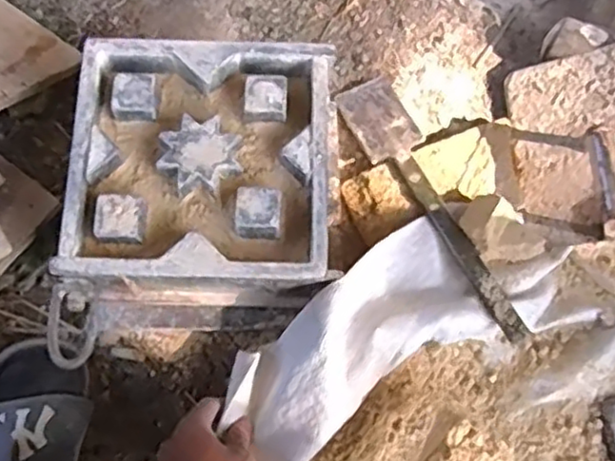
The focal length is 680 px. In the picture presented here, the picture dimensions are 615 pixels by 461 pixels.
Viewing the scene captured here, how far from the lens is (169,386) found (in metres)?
0.67

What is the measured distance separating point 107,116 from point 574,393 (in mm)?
525

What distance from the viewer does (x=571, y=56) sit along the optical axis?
0.75 m

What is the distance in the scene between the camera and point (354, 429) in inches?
24.90

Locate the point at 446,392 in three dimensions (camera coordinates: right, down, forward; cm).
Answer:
(13.1, 15.4, 65.8)

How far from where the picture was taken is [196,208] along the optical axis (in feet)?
2.02

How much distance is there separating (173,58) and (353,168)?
23.3 centimetres

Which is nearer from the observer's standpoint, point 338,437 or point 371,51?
point 338,437

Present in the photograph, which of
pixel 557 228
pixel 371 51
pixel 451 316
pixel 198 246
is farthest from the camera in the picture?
pixel 371 51

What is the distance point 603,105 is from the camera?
0.73m

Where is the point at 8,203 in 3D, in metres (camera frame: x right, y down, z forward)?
(-0.311, -0.028, 0.697)

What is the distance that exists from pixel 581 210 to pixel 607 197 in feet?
0.20

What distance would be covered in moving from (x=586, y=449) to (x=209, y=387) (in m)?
0.37

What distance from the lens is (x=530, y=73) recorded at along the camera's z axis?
0.77m

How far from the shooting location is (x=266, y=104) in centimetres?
62.3

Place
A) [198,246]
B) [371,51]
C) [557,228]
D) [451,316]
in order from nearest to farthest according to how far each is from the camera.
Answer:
1. [198,246]
2. [451,316]
3. [557,228]
4. [371,51]

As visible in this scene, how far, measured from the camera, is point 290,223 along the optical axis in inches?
24.33

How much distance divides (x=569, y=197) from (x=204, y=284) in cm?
38.5

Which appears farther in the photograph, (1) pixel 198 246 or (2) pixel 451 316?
(2) pixel 451 316

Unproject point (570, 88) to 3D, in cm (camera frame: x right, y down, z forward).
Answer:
(28.0, -15.1, 74.6)

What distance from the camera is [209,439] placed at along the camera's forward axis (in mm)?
556

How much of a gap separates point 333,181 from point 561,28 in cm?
29.8

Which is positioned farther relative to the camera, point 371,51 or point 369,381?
point 371,51
